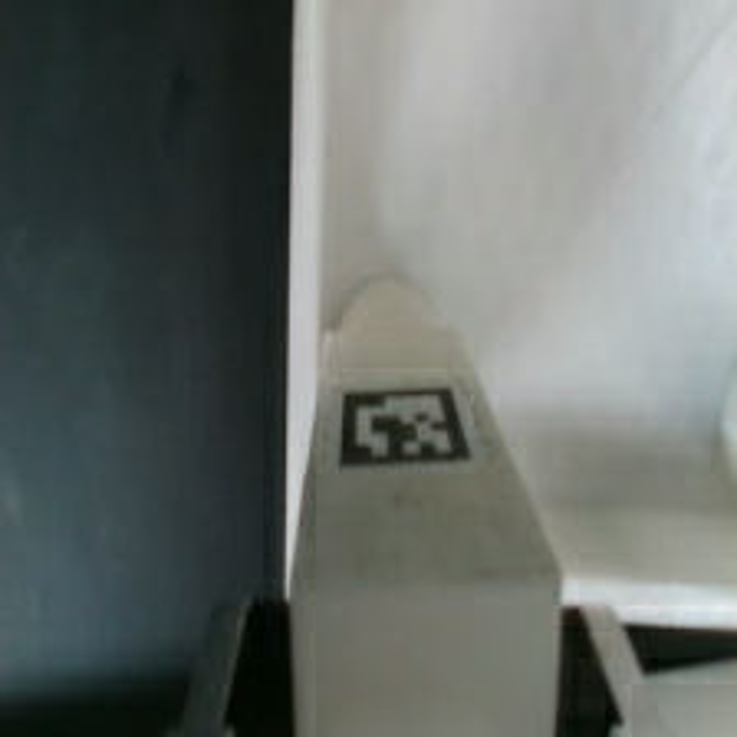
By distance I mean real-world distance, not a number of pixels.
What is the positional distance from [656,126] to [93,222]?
0.15 metres

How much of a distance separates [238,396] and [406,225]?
0.186 feet

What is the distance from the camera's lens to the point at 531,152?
0.470ft

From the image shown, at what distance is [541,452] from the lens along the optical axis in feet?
0.52

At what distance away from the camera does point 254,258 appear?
0.15m

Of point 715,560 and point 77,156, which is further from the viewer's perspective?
point 715,560

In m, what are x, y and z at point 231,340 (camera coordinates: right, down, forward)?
(-0.041, -0.004, 0.150)

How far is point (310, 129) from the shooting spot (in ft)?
0.46

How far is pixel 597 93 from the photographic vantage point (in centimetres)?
14.1

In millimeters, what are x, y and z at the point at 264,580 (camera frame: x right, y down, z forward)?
(-34, 38, 163)

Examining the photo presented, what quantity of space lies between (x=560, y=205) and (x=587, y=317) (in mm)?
21

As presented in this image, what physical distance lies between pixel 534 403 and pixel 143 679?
0.13m

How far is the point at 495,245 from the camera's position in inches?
5.79

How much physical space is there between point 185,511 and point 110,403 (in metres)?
0.03

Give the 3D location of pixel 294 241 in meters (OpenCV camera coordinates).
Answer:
(-0.022, -0.019, 0.145)

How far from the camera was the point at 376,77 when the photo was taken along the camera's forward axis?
13.9cm

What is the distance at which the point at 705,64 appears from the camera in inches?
5.51

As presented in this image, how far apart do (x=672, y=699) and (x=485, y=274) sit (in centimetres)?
9.8

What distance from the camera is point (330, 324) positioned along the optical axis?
0.14m

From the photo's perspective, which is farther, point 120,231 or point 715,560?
point 715,560
